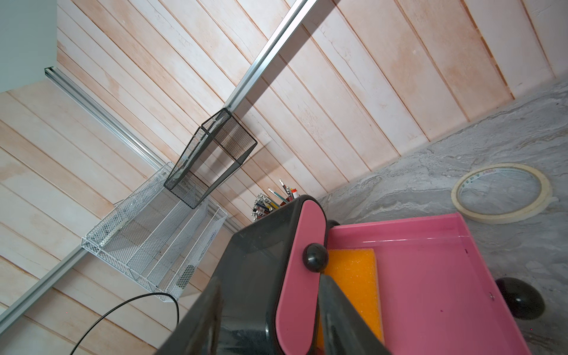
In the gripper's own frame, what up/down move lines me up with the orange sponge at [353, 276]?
It's 14.0 cm down in the gripper's frame.
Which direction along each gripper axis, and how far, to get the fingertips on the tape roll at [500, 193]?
It's 31.5 cm right, 5.6 cm down and 17.5 cm forward.
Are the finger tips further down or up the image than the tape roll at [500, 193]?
In the image, the finger tips appear further down.
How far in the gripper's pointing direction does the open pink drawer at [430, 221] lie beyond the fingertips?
Roughly 14.3 cm.
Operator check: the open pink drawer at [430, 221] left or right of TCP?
That's right.
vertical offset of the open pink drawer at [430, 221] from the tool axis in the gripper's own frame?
Shift 7.6 cm down.
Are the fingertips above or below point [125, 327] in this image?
In the image, the fingertips are above point [125, 327].
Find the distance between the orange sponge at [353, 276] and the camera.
26.1 cm from the camera.
